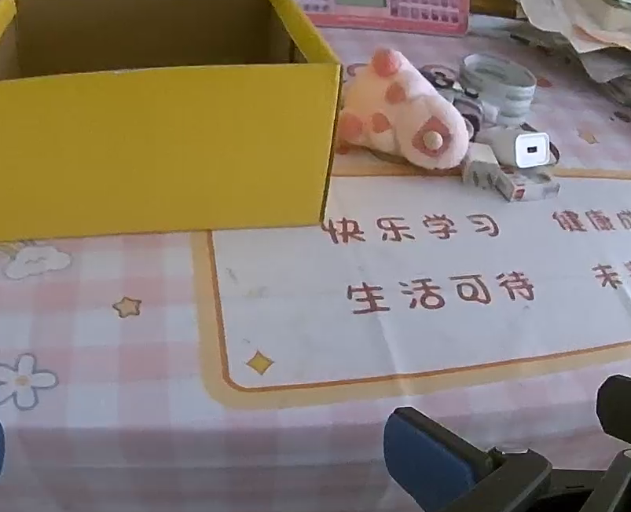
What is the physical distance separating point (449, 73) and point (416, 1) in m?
0.155

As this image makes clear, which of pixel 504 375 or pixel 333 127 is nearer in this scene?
pixel 504 375

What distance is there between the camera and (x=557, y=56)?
77.4 centimetres

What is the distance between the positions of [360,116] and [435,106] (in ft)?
0.204

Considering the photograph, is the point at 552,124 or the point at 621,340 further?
the point at 552,124

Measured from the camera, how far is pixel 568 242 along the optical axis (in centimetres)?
43.1

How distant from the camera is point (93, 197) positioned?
345 mm

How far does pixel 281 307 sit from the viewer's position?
0.341 metres

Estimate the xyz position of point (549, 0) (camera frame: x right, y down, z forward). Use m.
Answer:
(0.333, -0.342, 0.704)

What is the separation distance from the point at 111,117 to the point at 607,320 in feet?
1.133

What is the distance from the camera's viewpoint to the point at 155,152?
13.12 inches

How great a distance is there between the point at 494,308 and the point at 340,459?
0.465 feet

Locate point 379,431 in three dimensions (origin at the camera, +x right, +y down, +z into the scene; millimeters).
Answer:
(35, 89, 294)

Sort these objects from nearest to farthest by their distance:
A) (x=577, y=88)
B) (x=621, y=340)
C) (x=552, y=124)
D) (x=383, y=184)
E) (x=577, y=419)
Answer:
(x=577, y=419), (x=621, y=340), (x=383, y=184), (x=552, y=124), (x=577, y=88)

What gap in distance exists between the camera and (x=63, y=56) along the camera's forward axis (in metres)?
0.473

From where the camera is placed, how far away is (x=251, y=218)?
15.09 inches

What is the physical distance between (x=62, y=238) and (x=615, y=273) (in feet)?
1.318

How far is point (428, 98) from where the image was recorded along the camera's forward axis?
43.8cm

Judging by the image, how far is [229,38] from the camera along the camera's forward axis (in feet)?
1.640

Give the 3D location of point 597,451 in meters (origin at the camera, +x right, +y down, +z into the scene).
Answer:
(0.188, 0.121, 0.335)

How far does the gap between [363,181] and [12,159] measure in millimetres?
257

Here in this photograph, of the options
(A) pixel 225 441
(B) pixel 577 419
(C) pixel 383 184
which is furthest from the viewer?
(C) pixel 383 184
